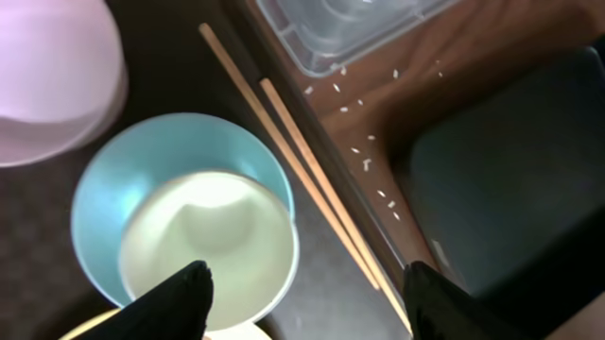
Which is nearer to the fingertips of the gripper, the chopstick at 209,34 or the light blue bowl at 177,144? Use a full sentence.
Answer:
Considering the chopstick at 209,34 and the light blue bowl, the one nearest the gripper tips turns out to be the light blue bowl.
